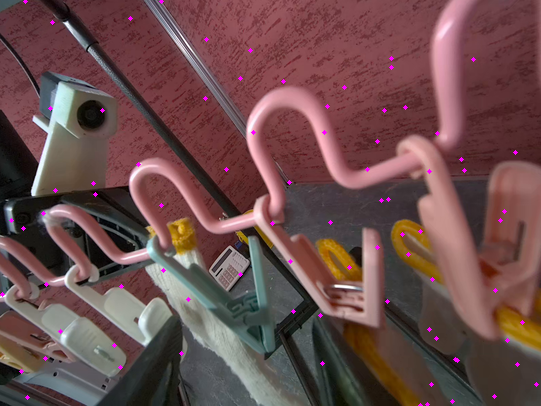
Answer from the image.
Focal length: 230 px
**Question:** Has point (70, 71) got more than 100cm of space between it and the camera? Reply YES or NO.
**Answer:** NO

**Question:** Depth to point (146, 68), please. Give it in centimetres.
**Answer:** 70.7cm

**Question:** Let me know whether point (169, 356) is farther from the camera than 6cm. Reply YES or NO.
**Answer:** YES

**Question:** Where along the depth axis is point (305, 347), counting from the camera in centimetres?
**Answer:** 47.4cm

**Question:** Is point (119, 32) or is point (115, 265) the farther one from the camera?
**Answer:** point (119, 32)

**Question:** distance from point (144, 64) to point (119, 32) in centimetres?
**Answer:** 10.3cm

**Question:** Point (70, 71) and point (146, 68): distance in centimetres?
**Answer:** 21.2cm

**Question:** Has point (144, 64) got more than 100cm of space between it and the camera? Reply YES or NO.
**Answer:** NO

